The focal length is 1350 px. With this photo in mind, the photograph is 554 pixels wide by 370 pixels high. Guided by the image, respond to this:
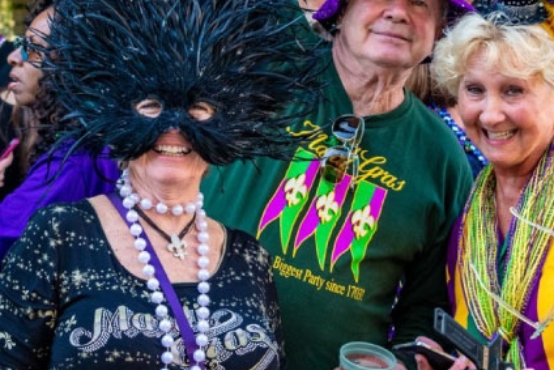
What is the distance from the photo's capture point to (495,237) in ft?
10.7

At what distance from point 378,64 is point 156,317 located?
114cm

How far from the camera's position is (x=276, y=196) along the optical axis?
11.4 ft

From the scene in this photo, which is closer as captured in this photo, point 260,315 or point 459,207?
point 260,315

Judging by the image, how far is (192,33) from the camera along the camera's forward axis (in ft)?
9.61

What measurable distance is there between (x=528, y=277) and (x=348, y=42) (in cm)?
88

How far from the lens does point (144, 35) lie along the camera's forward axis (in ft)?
9.53

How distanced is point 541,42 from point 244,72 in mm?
755

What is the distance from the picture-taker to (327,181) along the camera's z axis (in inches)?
137

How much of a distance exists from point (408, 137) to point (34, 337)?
1.29 metres

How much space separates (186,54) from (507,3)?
94 cm

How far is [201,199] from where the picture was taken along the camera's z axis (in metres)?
2.95

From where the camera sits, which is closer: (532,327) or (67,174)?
(532,327)

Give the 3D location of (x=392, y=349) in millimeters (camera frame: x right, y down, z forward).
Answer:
(293, 418, 3424)

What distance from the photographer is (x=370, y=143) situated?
3.54 m

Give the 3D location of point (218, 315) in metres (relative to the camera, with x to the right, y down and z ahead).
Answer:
(-0.12, 0.27, 2.78)

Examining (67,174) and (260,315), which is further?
(67,174)

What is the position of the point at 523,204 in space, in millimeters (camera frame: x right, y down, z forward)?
(590, 47, 3215)

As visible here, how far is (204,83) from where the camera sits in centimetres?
290

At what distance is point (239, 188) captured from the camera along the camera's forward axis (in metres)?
3.53

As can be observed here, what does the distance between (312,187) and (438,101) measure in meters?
1.55
